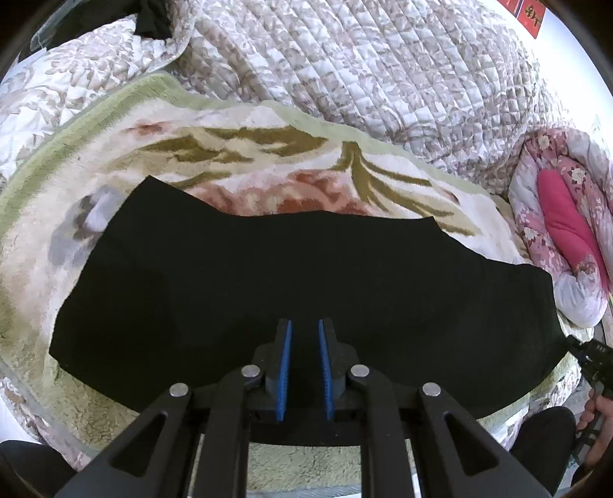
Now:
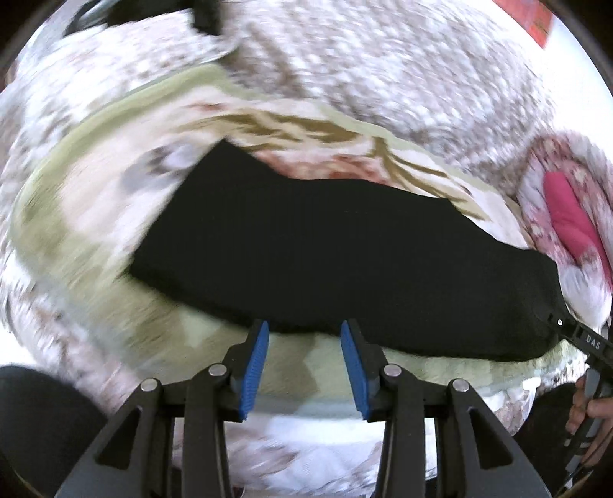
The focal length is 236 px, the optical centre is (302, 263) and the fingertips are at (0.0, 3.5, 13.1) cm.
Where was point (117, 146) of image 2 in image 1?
[50, 197]
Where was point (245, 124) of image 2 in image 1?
[180, 150]
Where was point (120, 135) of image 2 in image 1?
[52, 181]
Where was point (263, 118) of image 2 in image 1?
[203, 139]
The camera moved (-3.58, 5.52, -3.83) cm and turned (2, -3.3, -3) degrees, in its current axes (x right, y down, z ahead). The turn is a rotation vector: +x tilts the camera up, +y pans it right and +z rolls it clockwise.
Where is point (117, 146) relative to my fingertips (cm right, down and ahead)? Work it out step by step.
Same point in image 1: (50, 197)
Lens distortion: too large to triangulate
Estimated depth ≈ 16.6 cm
Right of the camera ≈ -19.4 cm
Down from the camera ≈ -12.2 cm
Offset = (right, down, depth) − fingertips = (-19.4, -12.2, 16.6) − (0.0, 3.5, 13.1) = (-19.4, -15.7, 3.5) cm
Is that point where the fingertips would close? no
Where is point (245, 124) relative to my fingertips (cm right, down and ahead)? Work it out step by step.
Same point in image 1: (180, 150)
Lens distortion: too large to triangulate
Estimated depth ≈ 24.6 cm
Right of the camera ≈ -7.0 cm
Down from the camera ≈ -16.9 cm
Offset = (right, down, depth) − fingertips = (-7.0, -16.9, 24.6) − (0.0, 3.5, 13.1) = (-7.0, -20.4, 11.5) cm
Is that point where the fingertips would close? no
